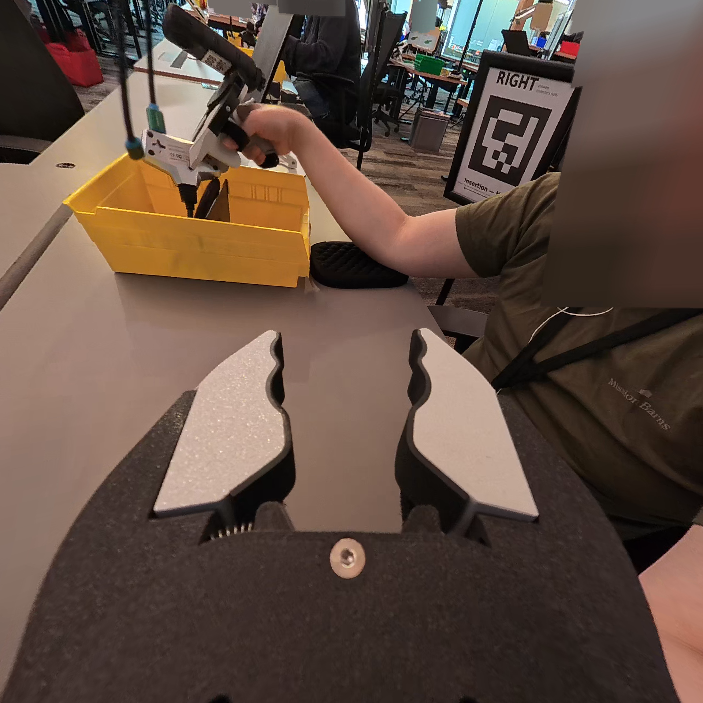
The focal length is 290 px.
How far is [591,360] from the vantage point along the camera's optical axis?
0.345 meters

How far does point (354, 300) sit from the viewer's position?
48.9 cm

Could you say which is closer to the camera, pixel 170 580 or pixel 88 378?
pixel 170 580

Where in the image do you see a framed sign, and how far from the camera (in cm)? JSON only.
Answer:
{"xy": [509, 133], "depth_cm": 68.5}

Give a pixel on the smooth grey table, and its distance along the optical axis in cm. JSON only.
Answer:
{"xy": [114, 380], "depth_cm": 32.1}

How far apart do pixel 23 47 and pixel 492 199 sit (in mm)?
1615

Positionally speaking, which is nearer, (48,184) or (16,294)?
(16,294)

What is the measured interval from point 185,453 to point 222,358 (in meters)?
0.319

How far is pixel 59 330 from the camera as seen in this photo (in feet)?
1.152

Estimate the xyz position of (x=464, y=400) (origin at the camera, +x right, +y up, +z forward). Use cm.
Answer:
(3.4, -1.5, 8.9)

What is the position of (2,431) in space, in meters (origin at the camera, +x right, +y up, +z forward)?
(-0.318, -0.073, 0.269)

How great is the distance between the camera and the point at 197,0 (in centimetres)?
245.8

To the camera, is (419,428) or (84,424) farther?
(84,424)

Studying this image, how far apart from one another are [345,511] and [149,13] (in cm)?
193.2

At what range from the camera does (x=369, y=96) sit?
1.650m

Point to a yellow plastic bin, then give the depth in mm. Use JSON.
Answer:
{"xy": [197, 243], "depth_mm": 398}

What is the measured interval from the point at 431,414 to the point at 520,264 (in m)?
0.434

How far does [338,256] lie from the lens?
1.744ft

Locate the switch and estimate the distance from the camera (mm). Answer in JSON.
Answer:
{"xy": [167, 150], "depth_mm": 400}

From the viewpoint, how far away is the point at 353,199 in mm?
478

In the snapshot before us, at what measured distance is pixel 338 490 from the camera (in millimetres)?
289
